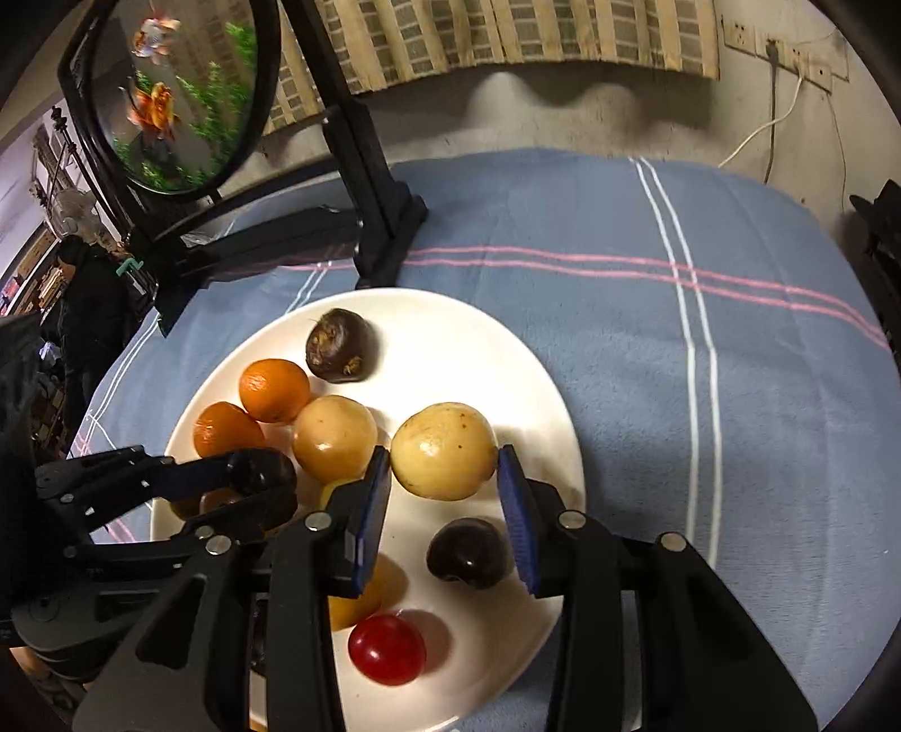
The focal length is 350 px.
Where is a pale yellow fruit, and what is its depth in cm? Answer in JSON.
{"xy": [444, 450], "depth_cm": 11.0}
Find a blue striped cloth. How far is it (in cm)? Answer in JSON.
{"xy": [703, 366], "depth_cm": 14.4}
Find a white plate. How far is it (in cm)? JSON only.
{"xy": [507, 366], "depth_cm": 16.0}
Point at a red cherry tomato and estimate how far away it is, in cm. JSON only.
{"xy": [386, 648], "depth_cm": 9.5}
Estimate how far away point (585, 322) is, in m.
0.183
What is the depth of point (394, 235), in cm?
26.8
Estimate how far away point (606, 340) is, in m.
0.172
